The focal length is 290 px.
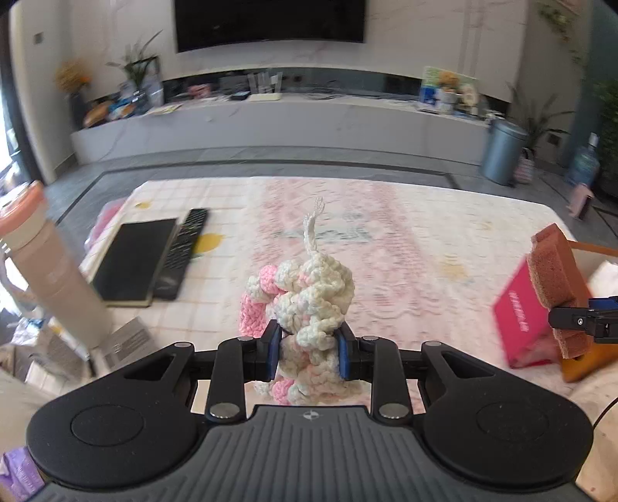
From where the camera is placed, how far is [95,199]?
4.584 ft

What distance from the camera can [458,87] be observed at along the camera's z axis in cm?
148.6

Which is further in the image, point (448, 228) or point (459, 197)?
point (459, 197)

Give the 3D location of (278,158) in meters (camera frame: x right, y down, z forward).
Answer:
(-0.187, -0.587, 1.617)

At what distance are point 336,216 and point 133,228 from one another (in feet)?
1.332

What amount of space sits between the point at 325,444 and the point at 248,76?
6.596 feet

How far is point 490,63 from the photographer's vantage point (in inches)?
53.61

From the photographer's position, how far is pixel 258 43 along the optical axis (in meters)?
1.447

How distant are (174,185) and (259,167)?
0.980 meters

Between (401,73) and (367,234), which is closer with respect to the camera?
(367,234)

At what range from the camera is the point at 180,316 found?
0.378 m

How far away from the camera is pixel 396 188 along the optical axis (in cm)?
62.5

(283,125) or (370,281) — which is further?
(283,125)

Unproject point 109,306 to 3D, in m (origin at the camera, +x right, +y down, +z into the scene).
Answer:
(-0.320, 0.075, 0.376)

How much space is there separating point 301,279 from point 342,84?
1929mm

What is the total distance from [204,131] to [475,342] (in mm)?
1849

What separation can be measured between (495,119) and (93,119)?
281.4cm

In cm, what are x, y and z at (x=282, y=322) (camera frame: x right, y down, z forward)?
(-1.3, 3.0, 13.5)

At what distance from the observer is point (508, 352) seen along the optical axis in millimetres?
330

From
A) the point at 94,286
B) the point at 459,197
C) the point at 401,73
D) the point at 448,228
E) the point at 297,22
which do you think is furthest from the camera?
the point at 401,73

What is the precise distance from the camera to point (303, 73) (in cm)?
160.7

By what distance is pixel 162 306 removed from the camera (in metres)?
0.387

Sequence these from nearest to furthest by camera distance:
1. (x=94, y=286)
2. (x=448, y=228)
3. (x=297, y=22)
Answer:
(x=94, y=286) < (x=448, y=228) < (x=297, y=22)
